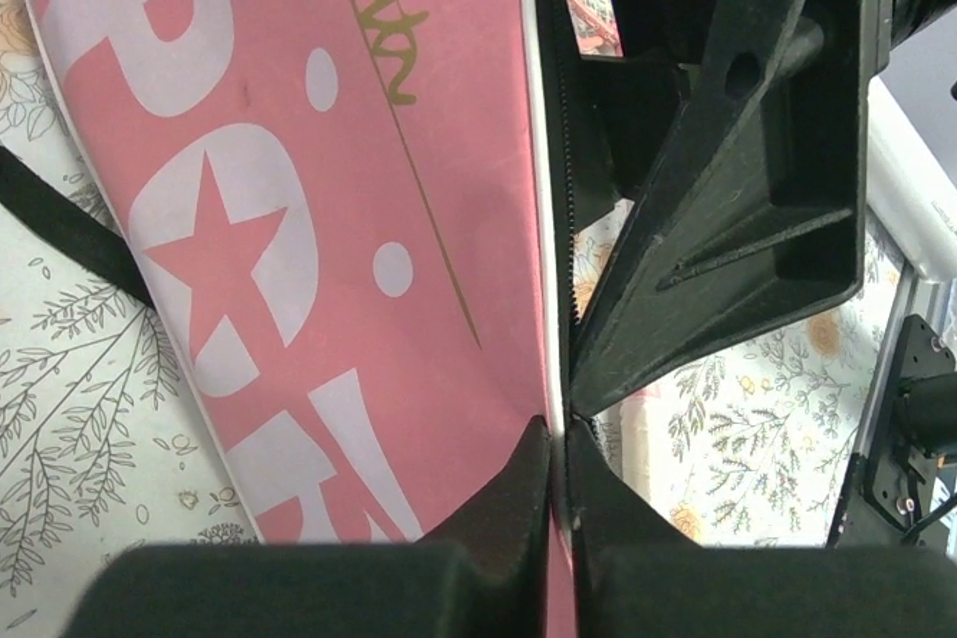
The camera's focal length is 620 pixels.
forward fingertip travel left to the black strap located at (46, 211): 12.2 cm
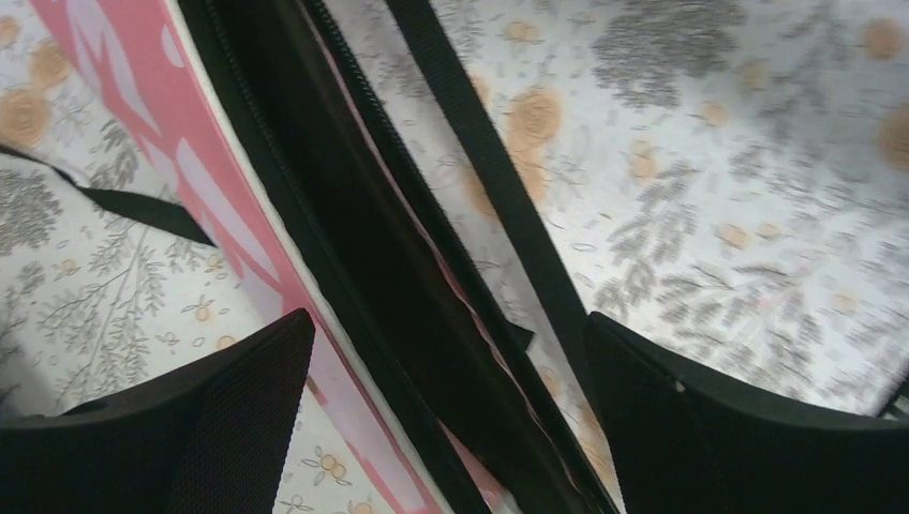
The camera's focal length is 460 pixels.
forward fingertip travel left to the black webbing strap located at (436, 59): 18.3 cm
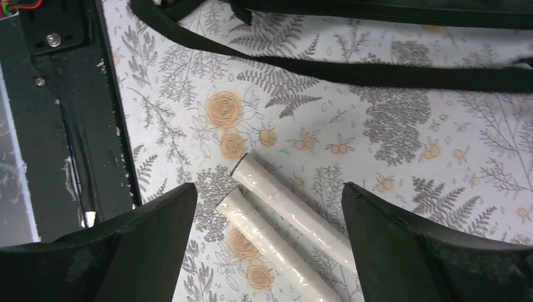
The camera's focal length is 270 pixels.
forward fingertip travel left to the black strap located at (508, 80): 15.6 cm
